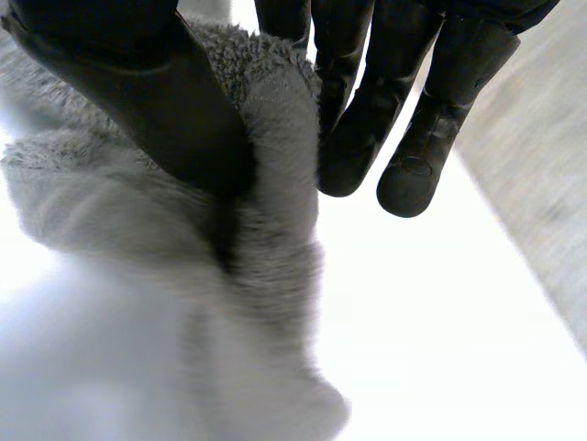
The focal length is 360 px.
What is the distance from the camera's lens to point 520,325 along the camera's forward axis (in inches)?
17.71

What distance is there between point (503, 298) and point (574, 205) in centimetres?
17.1

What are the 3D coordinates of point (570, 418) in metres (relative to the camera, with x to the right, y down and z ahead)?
(0.327, 0.234, 0.418)

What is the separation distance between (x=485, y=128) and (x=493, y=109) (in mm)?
29

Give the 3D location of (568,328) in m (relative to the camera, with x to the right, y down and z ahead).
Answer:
(0.398, 0.159, 0.512)

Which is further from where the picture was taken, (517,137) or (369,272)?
(517,137)

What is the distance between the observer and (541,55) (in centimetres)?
50.2

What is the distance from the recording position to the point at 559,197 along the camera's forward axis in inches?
19.85

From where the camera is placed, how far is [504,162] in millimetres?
546

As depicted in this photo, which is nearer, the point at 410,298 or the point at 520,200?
the point at 410,298

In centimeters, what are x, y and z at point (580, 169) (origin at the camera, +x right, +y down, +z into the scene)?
(39.3, -6.5, 48.5)

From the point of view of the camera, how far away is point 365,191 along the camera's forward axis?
1.292 feet

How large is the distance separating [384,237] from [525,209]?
0.295 metres

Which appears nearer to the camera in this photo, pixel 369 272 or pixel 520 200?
pixel 369 272

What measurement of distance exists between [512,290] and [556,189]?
16.0 centimetres

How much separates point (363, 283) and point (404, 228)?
10.0 centimetres

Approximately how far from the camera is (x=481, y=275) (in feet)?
1.491

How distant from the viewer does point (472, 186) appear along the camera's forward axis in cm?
55.5

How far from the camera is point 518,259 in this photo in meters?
0.527

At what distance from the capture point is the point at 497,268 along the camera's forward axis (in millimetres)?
485

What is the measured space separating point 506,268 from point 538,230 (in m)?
0.087
